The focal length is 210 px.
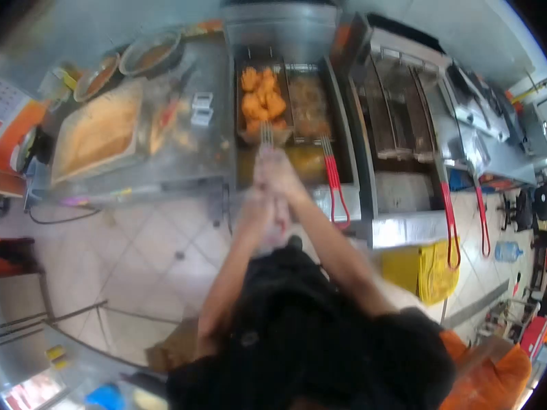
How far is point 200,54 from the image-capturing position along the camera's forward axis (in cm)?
75.0

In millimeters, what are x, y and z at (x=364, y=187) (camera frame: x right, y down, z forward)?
(288, -56, 625)

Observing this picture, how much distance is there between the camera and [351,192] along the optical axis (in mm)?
628

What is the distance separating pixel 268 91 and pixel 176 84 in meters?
0.41

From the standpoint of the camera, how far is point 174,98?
2.254 feet

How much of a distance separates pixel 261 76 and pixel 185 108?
30.2 cm

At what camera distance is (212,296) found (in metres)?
0.35

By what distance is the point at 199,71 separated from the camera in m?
0.71

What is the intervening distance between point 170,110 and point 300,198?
640 millimetres

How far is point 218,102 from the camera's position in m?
0.67

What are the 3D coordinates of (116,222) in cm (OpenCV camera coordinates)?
(-133.1, 13.9, 141.5)

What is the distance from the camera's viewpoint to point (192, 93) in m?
0.69

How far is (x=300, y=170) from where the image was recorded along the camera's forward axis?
67.3 centimetres

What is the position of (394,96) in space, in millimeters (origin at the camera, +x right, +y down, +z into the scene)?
(480, -432, 649)

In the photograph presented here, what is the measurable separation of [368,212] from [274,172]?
369 millimetres

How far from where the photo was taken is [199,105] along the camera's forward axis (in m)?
0.68
